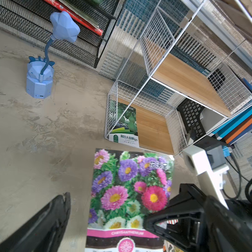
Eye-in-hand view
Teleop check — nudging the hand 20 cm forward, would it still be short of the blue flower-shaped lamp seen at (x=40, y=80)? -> yes
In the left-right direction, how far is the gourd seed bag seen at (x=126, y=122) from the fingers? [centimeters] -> Best guess: 3.6 cm to the left.
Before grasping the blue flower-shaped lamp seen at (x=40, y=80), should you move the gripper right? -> no
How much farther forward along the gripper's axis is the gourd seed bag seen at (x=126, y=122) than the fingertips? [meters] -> That'd be 0.408 m.
